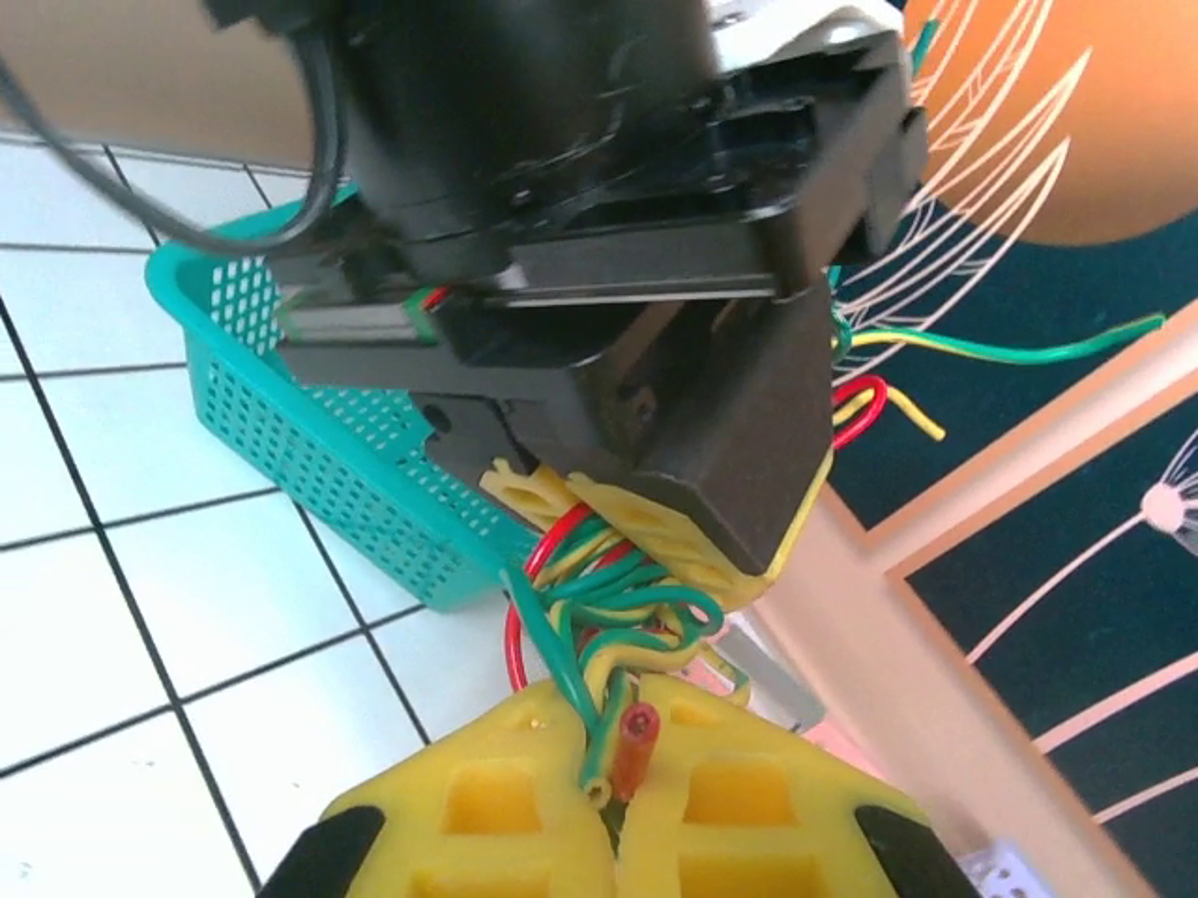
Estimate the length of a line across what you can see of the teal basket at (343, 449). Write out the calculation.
Real size ≈ 23.0 cm
Edge pixels: (147, 262), (495, 587)
Size in the image = √((495 − 147)² + (587 − 262)²) = 476 px
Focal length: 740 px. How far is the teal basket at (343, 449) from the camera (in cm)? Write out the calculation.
Distance from the camera = focal length × real size / size in the image = 740 × 23.0 / 476 = 35.8 cm
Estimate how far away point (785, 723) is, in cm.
46.0
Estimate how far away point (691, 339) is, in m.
0.110
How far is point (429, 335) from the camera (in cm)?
10.2
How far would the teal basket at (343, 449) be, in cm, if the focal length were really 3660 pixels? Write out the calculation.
Distance from the camera = focal length × real size / size in the image = 3660 × 23.0 / 476 = 176.8 cm
